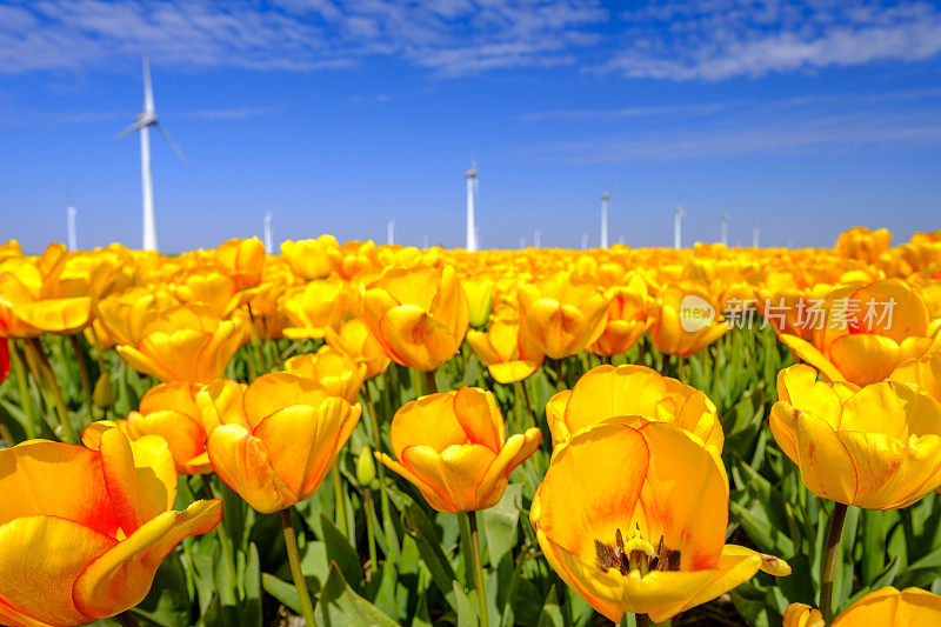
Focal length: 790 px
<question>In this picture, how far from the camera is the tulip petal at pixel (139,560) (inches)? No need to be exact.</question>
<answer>11in</answer>
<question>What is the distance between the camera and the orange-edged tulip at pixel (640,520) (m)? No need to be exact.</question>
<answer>0.28m</answer>
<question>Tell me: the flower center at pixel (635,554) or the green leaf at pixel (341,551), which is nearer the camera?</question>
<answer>the flower center</answer>
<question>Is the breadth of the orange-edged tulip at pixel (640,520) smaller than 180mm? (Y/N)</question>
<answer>Y</answer>
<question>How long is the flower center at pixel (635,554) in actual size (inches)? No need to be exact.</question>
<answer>1in</answer>
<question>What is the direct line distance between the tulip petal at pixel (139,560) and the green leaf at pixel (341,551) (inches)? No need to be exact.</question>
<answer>10in</answer>
